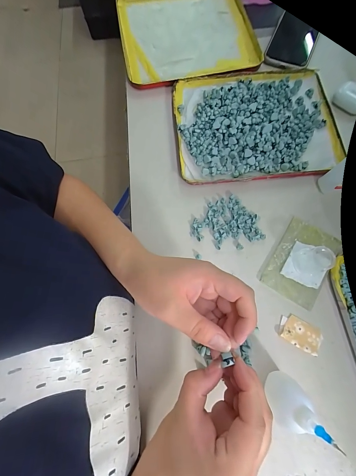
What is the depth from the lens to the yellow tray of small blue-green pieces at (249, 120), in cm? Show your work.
Opposite edges: (177, 135), (335, 120)
Actual span parallel to the image plane ≈ 25.1 cm
Apparent span = √((335 − 177)² + (135 − 120)²) = 159 px
Focal length ≈ 230 px
Depth = focal length × actual span ÷ apparent span = 230 × 25.1 ÷ 159 = 36.3 cm
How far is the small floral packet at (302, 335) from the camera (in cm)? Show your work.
Opposite edges: (279, 322), (320, 345)
Actual span parallel to the image plane ≈ 5.7 cm
Apparent span = √((320 − 279)² + (345 − 322)²) = 47 px
Depth = focal length × actual span ÷ apparent span = 230 × 5.7 ÷ 47 = 27.9 cm
